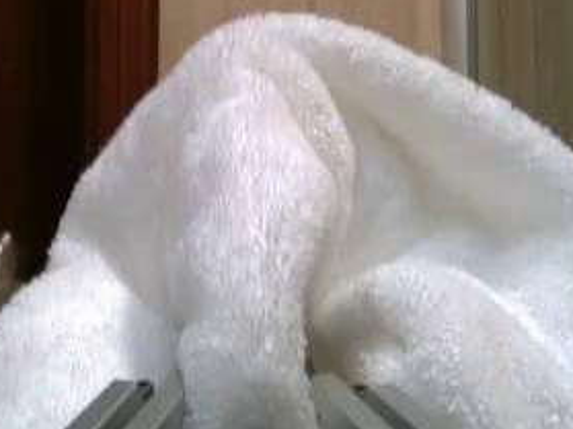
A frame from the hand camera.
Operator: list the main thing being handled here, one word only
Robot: Towel
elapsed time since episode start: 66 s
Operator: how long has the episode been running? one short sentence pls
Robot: The episode has been running for 66 s.
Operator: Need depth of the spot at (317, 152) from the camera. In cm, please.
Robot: I'd estimate 19.4 centimeters.
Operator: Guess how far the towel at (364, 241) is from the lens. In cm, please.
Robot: The camera is 20.0 centimeters from the towel at (364, 241).
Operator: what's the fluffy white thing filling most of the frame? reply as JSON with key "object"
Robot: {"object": "towel"}
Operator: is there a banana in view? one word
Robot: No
